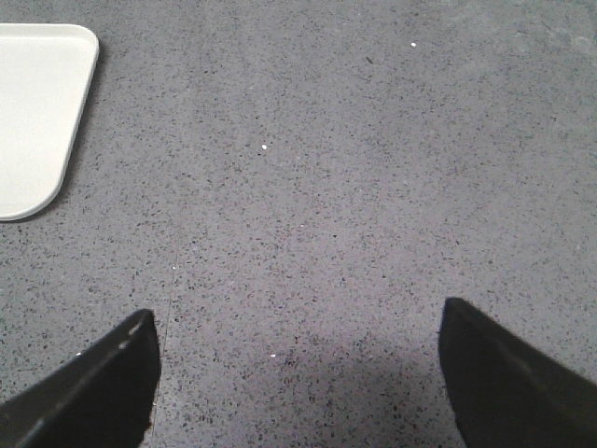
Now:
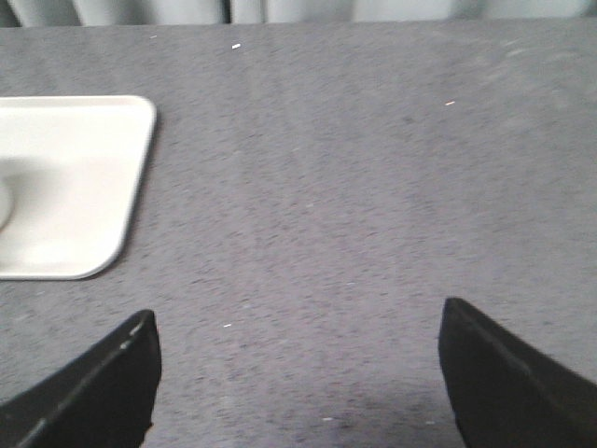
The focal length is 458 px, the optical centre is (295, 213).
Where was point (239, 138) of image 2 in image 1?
[190, 74]
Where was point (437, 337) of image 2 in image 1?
[385, 277]
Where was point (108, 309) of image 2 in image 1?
[48, 250]
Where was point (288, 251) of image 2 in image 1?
[240, 193]
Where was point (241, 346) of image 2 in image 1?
[188, 288]
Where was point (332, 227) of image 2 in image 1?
[286, 169]
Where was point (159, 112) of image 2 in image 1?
[104, 44]
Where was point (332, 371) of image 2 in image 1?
[281, 311]
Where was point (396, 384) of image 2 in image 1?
[343, 322]
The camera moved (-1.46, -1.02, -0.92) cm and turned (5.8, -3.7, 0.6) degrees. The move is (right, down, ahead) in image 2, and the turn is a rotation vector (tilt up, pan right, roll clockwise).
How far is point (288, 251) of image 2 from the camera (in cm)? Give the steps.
Same point in image 1: (240, 193)
Lens distortion: small
With the camera's turn undone = (240, 193) rotated by (-5.8, 3.7, -0.6) degrees = (270, 240)
Shift in x = 270 - 288 = -18 px
Pixels from centre = 270 - 295 = -25 px
Depth = (focal length × move right - pixels from centre × move ahead) / shift = (458 × (-1.46) - (-25) × (-0.92)) / (-18) = (-668.68 - 23) / (-18) = -691.68 / (-18) = 38.4 cm
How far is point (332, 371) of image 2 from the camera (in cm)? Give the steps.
Same point in image 1: (281, 311)
Lens distortion: small
With the camera's turn undone = (281, 311) rotated by (-5.8, 3.7, -0.6) degrees = (312, 361)
Shift in x = 312 - 332 = -20 px
Pixels from centre = 312 - 295 = 17 px
Depth = (focal length × move right - pixels from centre × move ahead) / shift = (458 × (-1.46) - 17 × (-0.92)) / (-20) = (-668.68 - (-15.64)) / (-20) = -653.04 / (-20) = 32.7 cm
